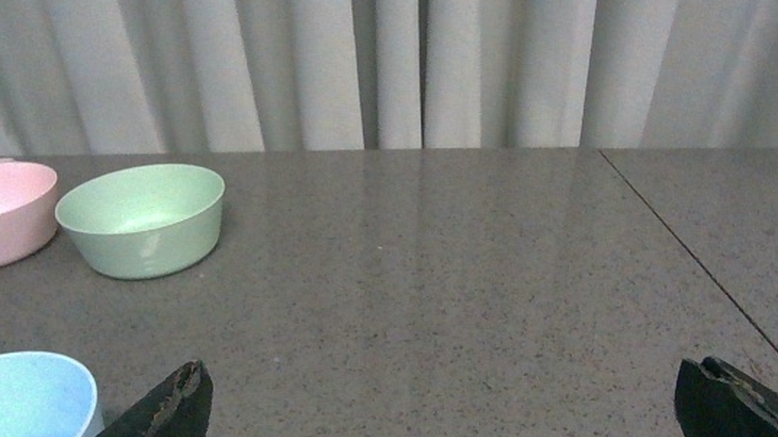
What side-to-side motion aligns the claw with the green bowl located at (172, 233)?
Answer: Maybe 0.150m to the left.
Please say if the blue cup is on the left or right of the tool.
Answer: Left, judging by the image.
The blue cup is how far from the camera?
Answer: 0.223m, roughly.
What forward distance along the gripper's axis separates the fingertips from the green bowl?
Answer: Approximately 0.263m.
Find the gripper-frame vertical offset from the pointing axis to the blue cup.
Answer: Moving 0.102m down aligns it.
